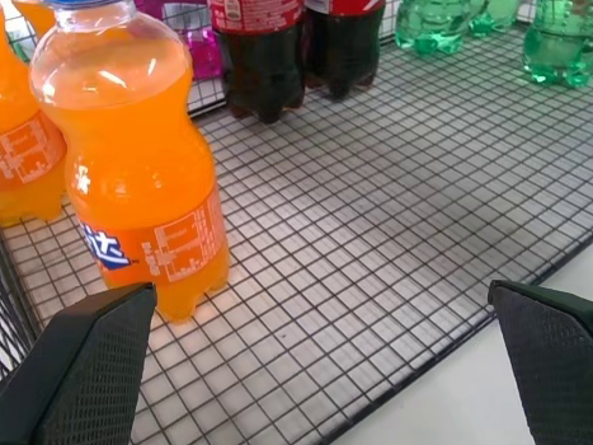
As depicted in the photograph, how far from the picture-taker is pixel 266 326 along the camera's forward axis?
0.241 meters

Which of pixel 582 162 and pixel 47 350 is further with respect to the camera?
pixel 582 162

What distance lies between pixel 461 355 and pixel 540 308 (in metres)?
0.147

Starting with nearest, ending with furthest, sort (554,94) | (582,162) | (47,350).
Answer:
(47,350)
(582,162)
(554,94)

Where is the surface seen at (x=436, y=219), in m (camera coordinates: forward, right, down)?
(0.293, 0.080, -0.002)

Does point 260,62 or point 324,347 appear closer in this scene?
point 324,347

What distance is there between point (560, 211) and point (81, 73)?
0.260 m

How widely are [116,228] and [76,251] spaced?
9.8 cm

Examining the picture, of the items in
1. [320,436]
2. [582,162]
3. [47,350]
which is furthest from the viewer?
[582,162]

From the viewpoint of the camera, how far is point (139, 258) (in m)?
0.213

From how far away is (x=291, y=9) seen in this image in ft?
1.068

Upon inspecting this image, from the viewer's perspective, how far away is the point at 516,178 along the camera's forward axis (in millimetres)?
319

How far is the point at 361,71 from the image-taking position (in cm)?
38.7

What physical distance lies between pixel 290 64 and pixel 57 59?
204 mm

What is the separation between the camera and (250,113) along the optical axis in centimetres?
37.7

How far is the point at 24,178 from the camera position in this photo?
0.280 m

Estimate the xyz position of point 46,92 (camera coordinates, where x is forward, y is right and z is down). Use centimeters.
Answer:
(17.1, -8.6, -4.5)

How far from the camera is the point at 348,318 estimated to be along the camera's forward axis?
0.796ft

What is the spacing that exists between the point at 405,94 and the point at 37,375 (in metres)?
0.380

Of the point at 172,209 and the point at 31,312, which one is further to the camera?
the point at 31,312

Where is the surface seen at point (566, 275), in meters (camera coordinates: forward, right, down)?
(0.256, 0.136, 0.027)

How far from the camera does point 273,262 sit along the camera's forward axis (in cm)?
27.2

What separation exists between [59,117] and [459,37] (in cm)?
37.5
